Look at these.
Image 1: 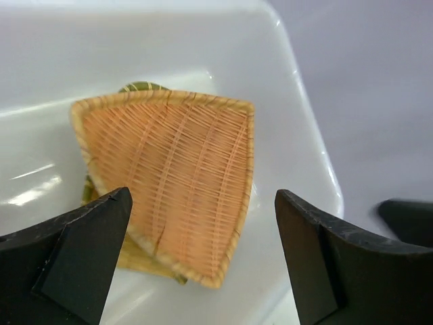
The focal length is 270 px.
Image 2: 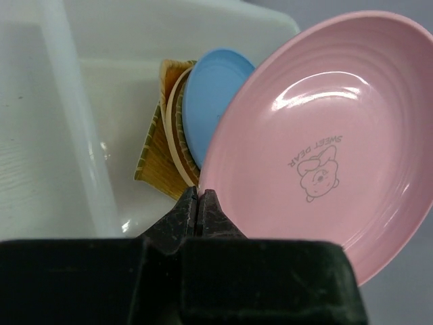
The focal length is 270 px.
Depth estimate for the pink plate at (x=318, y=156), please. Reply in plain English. The distance from the camera to the pink plate at (x=318, y=156) is 0.179 m.
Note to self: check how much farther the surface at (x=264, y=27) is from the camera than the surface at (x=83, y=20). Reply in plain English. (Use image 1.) Behind the surface at (x=83, y=20), at a greater camera distance, sits the surface at (x=264, y=27), by 0.144 m.
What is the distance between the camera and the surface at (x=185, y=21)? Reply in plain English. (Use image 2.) The surface at (x=185, y=21) is at a depth of 0.307 m.
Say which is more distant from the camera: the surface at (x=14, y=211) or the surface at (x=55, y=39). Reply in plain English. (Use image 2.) In terms of distance to the camera, between the surface at (x=14, y=211) and the surface at (x=55, y=39) the larger belongs to the surface at (x=14, y=211).
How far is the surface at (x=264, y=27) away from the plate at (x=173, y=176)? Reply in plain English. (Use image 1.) Going straight from the surface at (x=264, y=27) to the plate at (x=173, y=176) covers 0.218 m.
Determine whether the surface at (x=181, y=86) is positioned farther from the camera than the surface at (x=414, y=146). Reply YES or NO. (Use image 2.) YES
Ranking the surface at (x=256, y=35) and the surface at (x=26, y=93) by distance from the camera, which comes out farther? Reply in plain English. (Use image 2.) In terms of distance to the camera, between the surface at (x=256, y=35) and the surface at (x=26, y=93) the larger belongs to the surface at (x=256, y=35).
